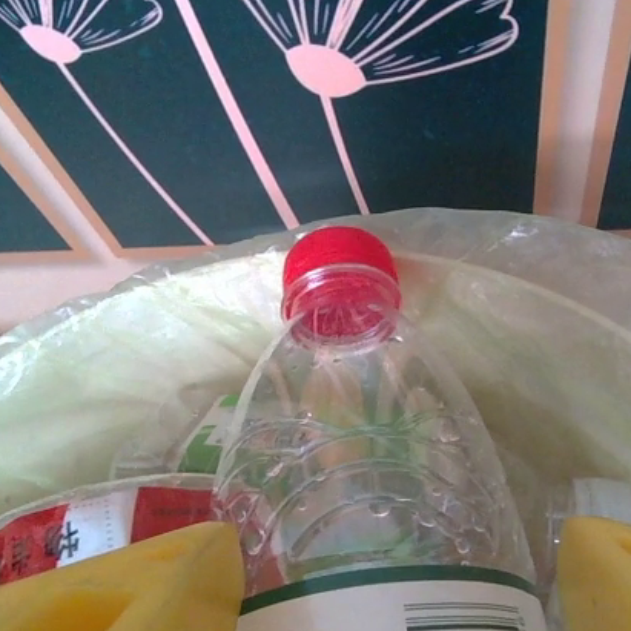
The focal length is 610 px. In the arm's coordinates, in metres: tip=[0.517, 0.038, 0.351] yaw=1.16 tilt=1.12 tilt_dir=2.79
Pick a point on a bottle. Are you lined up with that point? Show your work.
Bottle: pixel (390, 573)
Spot straight below the gripper: (402, 560)
Offset right in the image ~ -0.001 m
Offset up in the image ~ -0.002 m
Image right, in the arm's axes = (cos(yaw), sin(yaw)) = (cos(1.16), sin(1.16)) = (0.399, 0.917)
Image up, in the arm's axes = (-sin(yaw), cos(yaw)) = (-0.917, 0.399)
Move = offset right * image right + offset up * image up = -0.001 * (0.399, 0.917) + (-0.002) * (-0.917, 0.399) = (0.001, -0.002) m
Goal = tip + move = (0.517, 0.038) + (0.001, -0.002) = (0.518, 0.036) m
Distance to move = sqrt(0.001**2 + (-0.002)**2) = 0.002 m
Lined up (within 0.02 m)? 0.002 < 0.02, so yes
